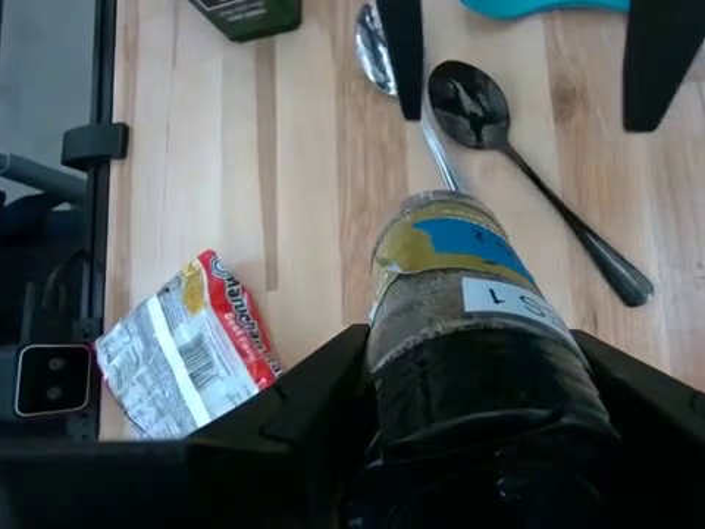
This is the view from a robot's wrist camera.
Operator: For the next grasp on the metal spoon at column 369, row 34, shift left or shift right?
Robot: left
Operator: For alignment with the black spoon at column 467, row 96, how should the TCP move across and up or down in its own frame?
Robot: Right: 1.4 centimetres; up: 5.1 centimetres.
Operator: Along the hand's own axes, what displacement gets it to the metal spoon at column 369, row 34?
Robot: Left: 4.4 centimetres; up: 8.6 centimetres; forward: 22.3 centimetres.
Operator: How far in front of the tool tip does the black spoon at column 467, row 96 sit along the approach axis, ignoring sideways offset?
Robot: Roughly 18.6 centimetres.
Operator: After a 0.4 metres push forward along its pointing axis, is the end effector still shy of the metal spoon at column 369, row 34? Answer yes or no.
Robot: no
